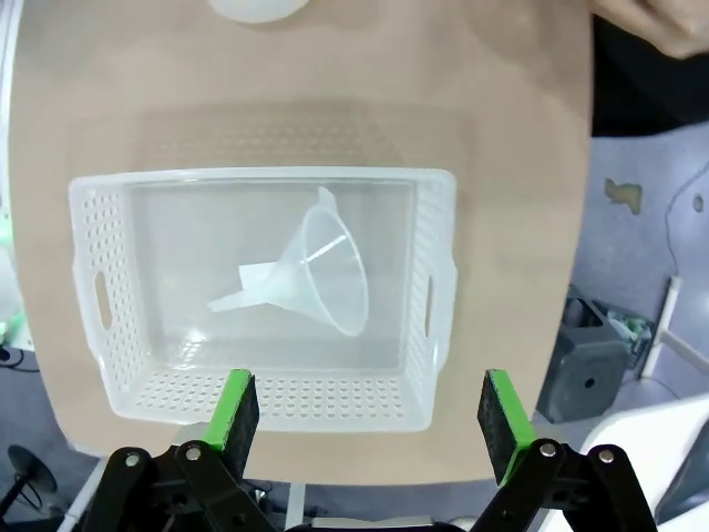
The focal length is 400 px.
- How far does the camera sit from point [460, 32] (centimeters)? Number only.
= 29.4
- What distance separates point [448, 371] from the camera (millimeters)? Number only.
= 394
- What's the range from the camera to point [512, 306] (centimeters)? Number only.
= 37.6
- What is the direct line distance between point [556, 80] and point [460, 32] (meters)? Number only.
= 0.101
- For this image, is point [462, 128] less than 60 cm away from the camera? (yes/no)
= Yes
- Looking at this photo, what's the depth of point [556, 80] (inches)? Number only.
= 12.2
